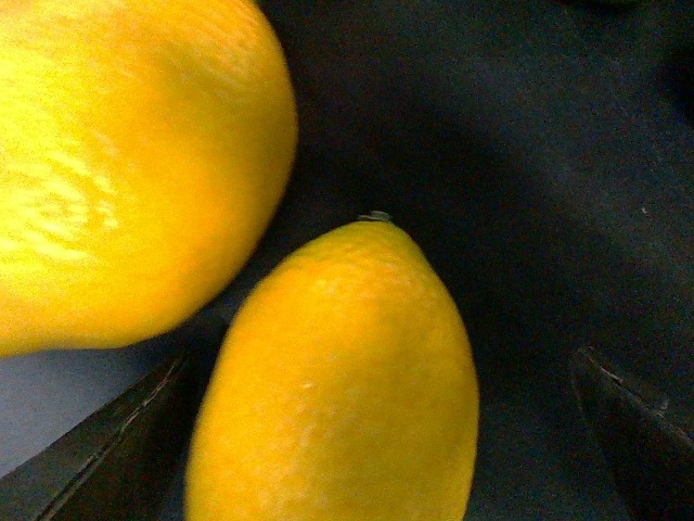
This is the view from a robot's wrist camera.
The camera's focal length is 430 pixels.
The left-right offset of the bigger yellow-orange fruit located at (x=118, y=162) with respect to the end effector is 42 mm to the left.
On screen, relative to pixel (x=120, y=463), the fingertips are higher.
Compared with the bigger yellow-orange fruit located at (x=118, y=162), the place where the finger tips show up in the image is lower.
